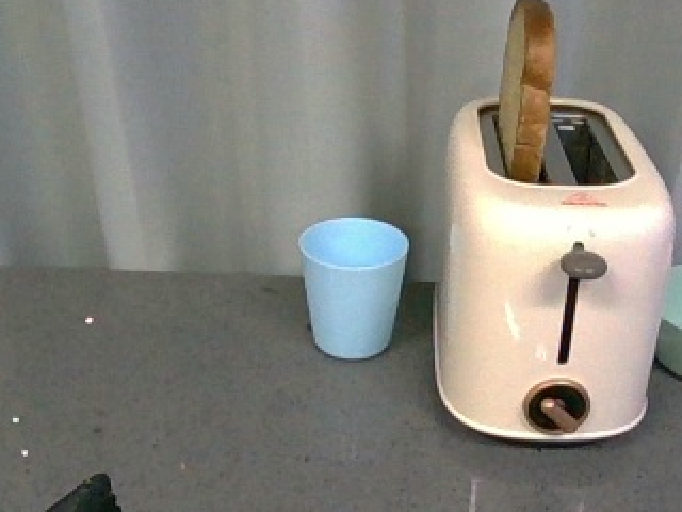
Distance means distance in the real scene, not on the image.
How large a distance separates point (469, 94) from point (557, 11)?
8.8 centimetres

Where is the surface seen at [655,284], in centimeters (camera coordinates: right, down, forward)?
(18.0, 1.6, 47.7)

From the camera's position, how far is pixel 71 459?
527mm

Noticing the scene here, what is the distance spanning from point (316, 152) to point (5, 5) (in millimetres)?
260

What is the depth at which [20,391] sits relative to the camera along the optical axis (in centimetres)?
59.1

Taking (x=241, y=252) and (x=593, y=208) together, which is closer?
(x=593, y=208)

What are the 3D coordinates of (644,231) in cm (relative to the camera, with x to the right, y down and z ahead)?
(16.8, -1.3, 46.3)

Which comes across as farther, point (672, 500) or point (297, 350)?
point (297, 350)

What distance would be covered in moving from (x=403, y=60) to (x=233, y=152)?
0.520 ft

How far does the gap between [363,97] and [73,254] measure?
300 millimetres

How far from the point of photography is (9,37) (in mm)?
690

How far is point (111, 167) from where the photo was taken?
69.8 centimetres

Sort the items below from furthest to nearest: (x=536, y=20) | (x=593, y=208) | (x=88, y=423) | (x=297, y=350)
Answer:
(x=297, y=350) → (x=88, y=423) → (x=536, y=20) → (x=593, y=208)

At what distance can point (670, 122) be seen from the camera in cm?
65.6

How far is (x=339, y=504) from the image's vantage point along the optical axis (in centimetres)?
49.0

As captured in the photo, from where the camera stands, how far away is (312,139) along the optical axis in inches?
26.37

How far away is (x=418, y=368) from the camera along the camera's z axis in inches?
24.35

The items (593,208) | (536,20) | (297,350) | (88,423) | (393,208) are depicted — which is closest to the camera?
(593,208)

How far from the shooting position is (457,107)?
676 millimetres

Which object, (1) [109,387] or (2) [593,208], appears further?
(1) [109,387]

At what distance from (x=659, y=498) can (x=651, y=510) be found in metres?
0.014

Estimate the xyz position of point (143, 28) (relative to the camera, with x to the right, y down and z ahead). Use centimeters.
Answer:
(-14.6, -16.8, 65.9)

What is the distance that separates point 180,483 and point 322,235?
22.1 cm
